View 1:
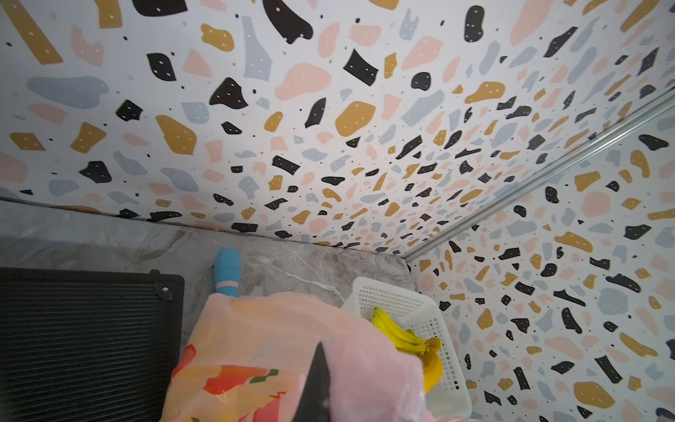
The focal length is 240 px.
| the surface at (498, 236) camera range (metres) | 0.751 |
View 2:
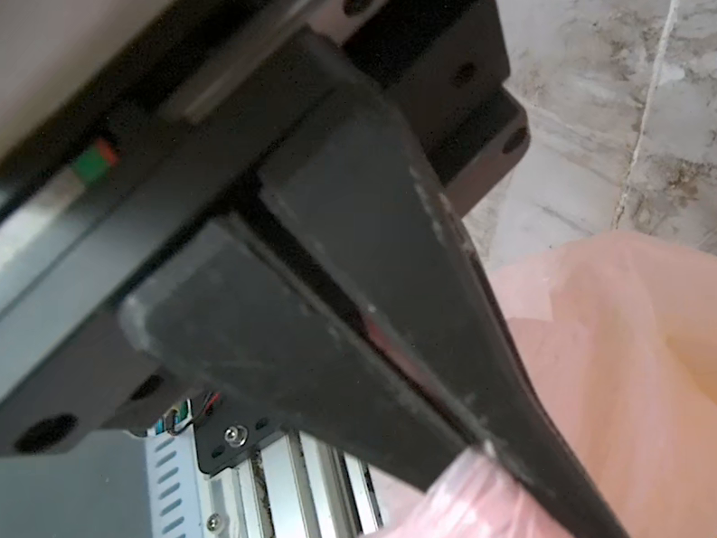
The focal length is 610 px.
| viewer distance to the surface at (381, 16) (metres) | 0.110 |
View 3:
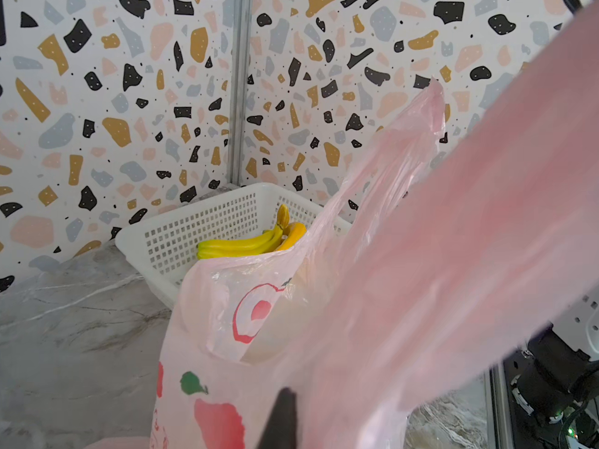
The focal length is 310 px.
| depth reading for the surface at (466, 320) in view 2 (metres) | 0.084 |
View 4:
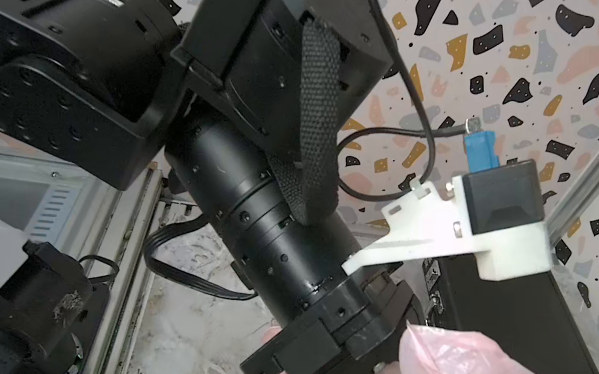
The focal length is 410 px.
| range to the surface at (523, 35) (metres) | 0.547 |
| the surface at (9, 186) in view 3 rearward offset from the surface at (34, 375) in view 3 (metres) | 0.078 |
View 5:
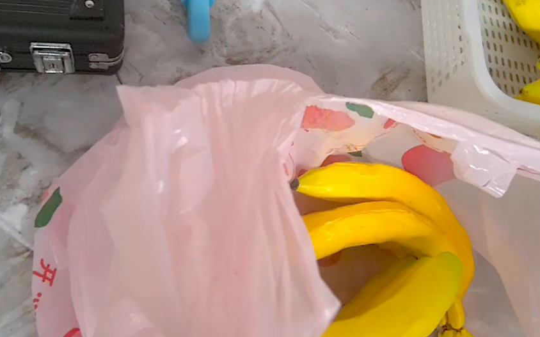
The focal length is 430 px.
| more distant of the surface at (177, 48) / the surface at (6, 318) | surface at (177, 48) |
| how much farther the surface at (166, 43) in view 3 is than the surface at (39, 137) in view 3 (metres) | 0.133 |
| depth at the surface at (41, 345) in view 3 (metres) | 0.416 |
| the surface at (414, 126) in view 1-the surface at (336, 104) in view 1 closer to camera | surface at (336, 104) in view 1 |
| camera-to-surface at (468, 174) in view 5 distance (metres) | 0.253 |
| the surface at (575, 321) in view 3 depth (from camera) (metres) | 0.371 |
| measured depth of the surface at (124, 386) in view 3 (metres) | 0.389 |
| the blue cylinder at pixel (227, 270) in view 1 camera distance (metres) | 0.411 |
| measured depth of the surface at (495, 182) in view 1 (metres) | 0.667 |
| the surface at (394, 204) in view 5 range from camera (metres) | 0.283 |
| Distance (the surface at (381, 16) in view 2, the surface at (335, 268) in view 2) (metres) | 0.047 |
